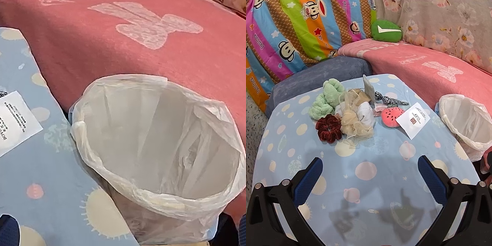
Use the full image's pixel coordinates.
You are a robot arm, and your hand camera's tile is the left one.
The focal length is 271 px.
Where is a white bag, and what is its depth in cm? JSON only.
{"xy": [160, 155], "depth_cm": 52.0}
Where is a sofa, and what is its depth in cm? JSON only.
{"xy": [172, 24], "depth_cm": 62.5}
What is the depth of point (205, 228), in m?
0.360
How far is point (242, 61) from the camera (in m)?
0.577
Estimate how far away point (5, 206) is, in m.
0.256
